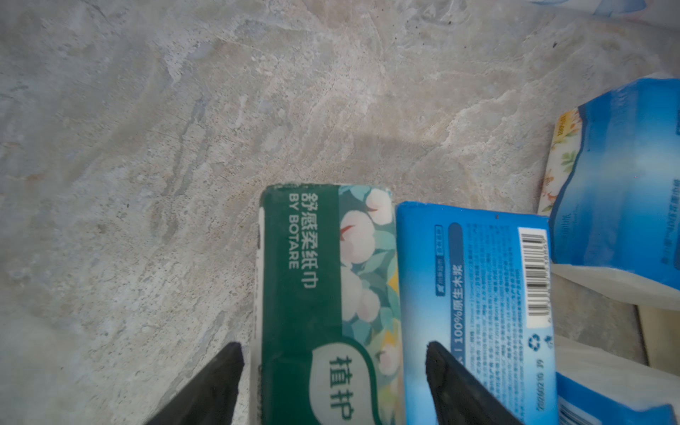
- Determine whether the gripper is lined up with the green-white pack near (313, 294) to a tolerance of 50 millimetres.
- yep
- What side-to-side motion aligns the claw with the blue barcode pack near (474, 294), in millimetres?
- right by 67 millimetres
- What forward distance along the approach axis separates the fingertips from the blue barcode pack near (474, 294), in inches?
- approximately 0.9 inches
